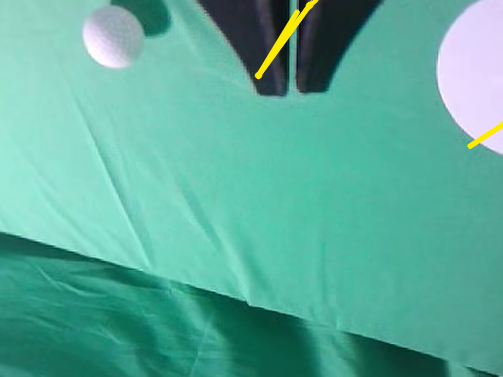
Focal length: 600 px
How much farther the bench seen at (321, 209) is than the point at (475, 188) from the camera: 7.5cm.
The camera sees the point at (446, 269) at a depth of 42.3cm.
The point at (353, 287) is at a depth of 48.4cm.
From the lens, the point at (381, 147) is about 36.4cm away.
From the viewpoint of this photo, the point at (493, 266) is 40.1cm away.
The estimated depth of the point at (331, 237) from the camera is 45.0cm.
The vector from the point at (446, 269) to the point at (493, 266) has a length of 3.4cm.
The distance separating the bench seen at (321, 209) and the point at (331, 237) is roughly 3.0cm.
